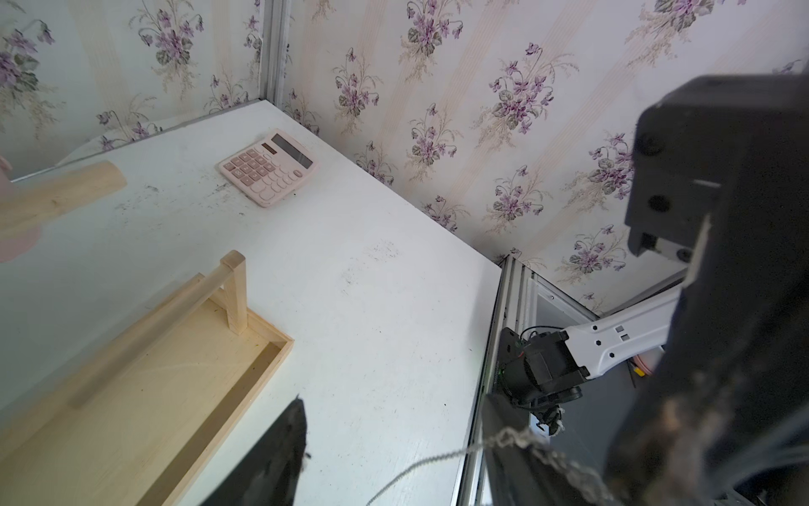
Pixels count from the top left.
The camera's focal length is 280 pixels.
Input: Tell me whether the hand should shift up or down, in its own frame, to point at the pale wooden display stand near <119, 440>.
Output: down
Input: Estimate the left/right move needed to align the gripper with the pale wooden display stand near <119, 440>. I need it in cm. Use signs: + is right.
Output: -27.8
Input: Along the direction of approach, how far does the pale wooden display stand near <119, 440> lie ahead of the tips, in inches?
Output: 4.3
